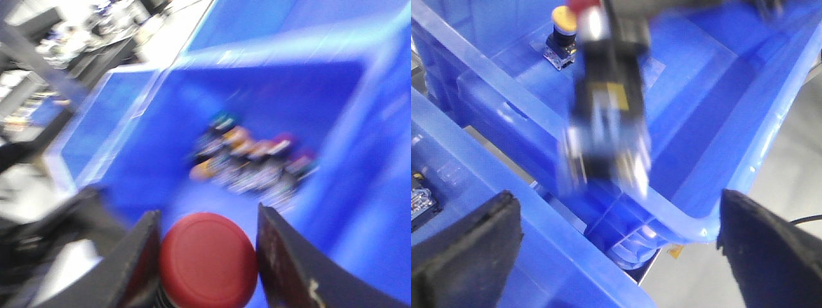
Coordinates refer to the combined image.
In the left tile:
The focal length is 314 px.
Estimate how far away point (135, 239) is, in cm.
9.1
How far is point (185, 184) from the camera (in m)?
0.577
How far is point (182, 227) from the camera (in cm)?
11.0
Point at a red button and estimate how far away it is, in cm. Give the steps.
Pixel: (208, 259)
Edges: (158, 260), (256, 260)
Size in the image = 256 - 158 = 98 px
Real size ≈ 3.4 cm
Distance = focal length * real size / size in the image = 314 * 3.4 / 98 = 10.9 cm
